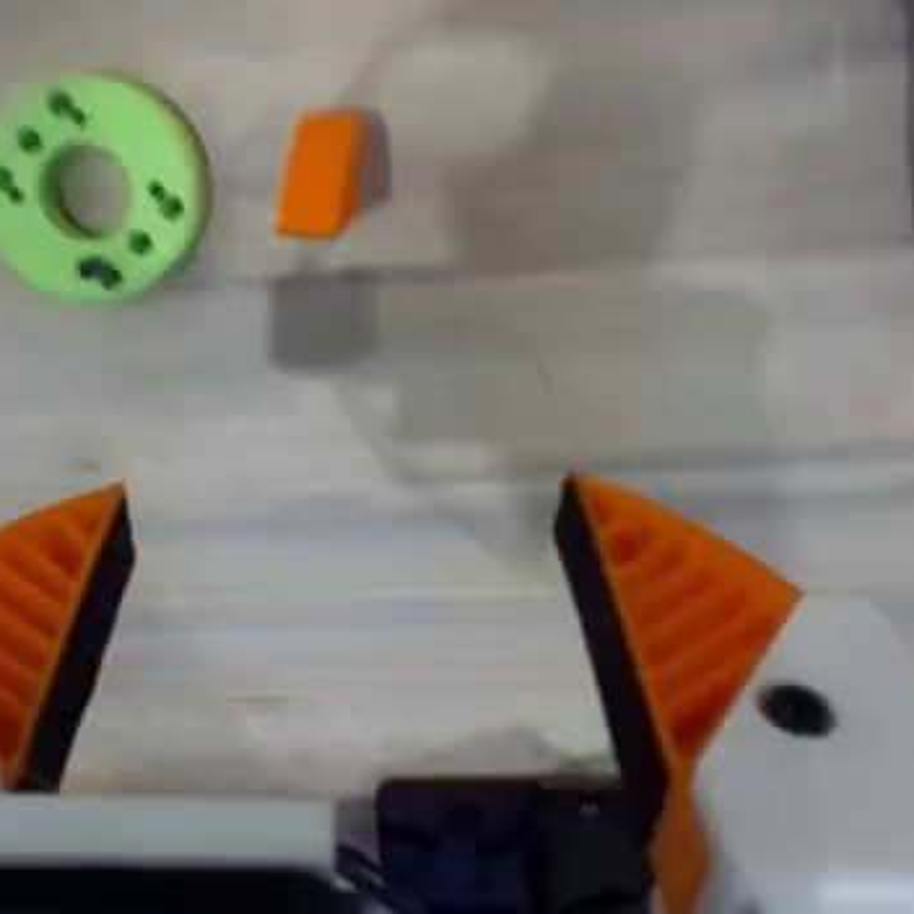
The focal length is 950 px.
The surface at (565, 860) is 3.9 centimeters above the table.
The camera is 39.4 centimeters above the table.
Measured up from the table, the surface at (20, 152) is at 1.9 centimeters.
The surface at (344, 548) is 0.0 centimeters above the table.
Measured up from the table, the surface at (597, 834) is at 2.8 centimeters.
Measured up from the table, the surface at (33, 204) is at 2.0 centimeters.
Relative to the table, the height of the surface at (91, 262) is 2.4 centimeters.
